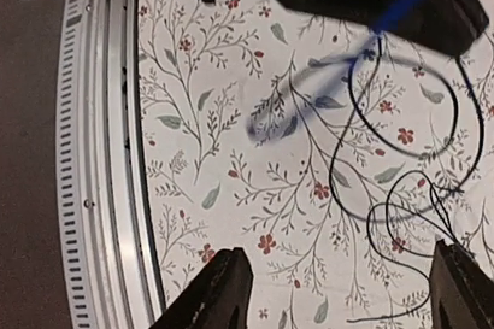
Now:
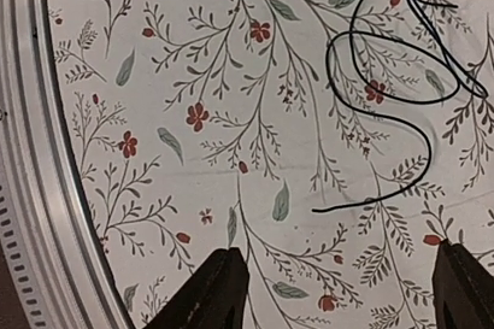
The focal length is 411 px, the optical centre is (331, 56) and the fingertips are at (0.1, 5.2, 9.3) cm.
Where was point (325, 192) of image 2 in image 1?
[354, 308]
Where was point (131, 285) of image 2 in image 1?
out of view
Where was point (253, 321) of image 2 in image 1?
out of view
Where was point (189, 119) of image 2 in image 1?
[260, 245]
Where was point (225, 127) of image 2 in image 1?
[288, 254]
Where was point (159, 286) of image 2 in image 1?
out of view
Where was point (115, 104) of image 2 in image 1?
[199, 221]
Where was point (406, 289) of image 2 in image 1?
out of view
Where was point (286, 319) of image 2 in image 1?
out of view
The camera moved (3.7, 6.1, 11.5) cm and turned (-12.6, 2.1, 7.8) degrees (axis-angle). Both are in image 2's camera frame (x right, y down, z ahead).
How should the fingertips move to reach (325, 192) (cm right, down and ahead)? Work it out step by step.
Same point in image 1: (354, 308)
Lens distortion: too large to triangulate
Depth by eye ~ 25.1 cm
Right of the camera ~ -0.4 cm
Down from the camera ~ 8.6 cm
Offset = (right, down, depth) - fingertips = (-0.4, 8.6, 25.1) - (0.1, 5.2, 9.3) = (-0.5, 3.4, 15.8) cm
Between the fingers? no
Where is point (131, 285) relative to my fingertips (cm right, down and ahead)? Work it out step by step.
Same point in image 1: out of view, so can't triangulate
Depth by eye ~ 25.3 cm
Right of the camera ~ -15.2 cm
Down from the camera ~ 17.3 cm
Offset = (right, down, depth) - fingertips = (-15.2, 17.3, 25.3) - (0.1, 5.2, 9.3) = (-15.3, 12.1, 16.0) cm
Between the fingers? no
